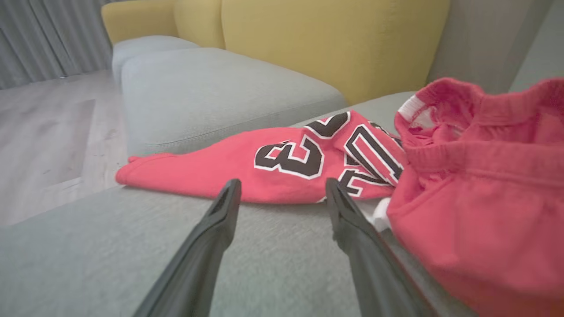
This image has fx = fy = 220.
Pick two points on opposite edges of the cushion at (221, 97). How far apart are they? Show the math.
Actual span ~ 58.7 cm
Edges: (124, 107), (332, 86)
Span in pixels = sqrt((332 - 124)**2 + (107 - 86)**2) = 209 px
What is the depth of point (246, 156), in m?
0.233
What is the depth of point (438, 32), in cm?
63.5
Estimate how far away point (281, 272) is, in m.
0.146
